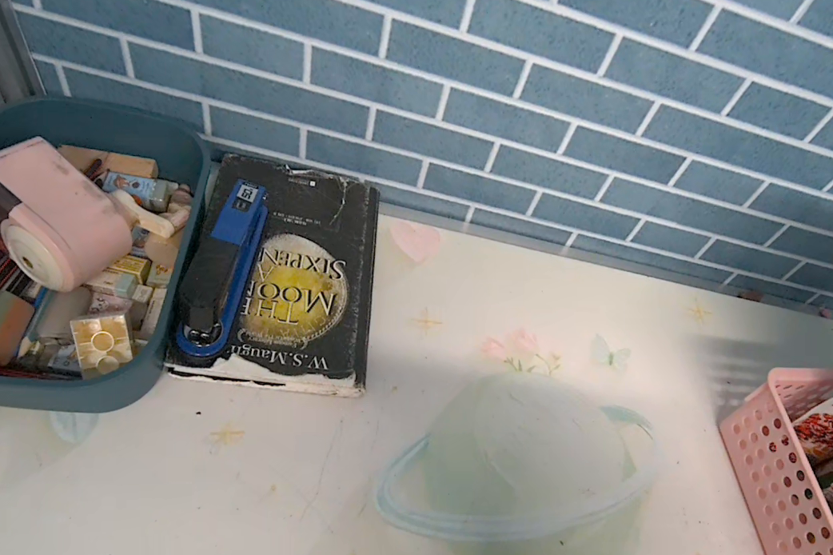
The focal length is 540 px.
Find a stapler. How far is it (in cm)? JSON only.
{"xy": [218, 273], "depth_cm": 38.9}
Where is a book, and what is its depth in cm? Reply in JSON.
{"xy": [298, 343], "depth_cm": 43.7}
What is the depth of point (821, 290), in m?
0.67
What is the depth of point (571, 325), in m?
0.55
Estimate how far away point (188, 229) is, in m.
0.41
